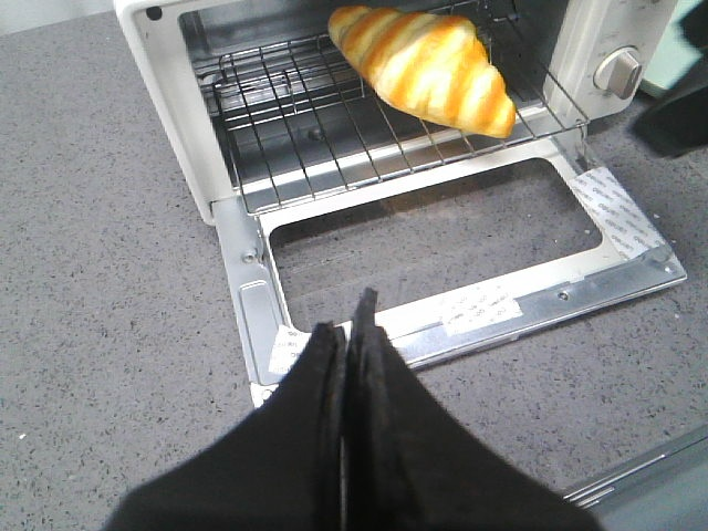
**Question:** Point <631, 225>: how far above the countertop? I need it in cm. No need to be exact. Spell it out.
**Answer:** four centimetres

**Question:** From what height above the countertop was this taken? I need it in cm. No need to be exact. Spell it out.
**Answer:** thirty-four centimetres

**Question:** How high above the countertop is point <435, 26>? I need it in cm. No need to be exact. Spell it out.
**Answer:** thirteen centimetres

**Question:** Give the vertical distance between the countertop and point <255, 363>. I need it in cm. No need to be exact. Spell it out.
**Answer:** four centimetres

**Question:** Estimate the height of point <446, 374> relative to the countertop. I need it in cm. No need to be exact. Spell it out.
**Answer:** zero centimetres

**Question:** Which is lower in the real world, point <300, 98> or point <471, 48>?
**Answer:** point <300, 98>

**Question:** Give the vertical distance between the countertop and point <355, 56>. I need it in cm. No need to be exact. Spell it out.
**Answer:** ten centimetres

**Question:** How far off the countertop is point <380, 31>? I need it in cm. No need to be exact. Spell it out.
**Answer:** twelve centimetres

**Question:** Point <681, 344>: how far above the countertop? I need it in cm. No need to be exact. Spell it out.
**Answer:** zero centimetres

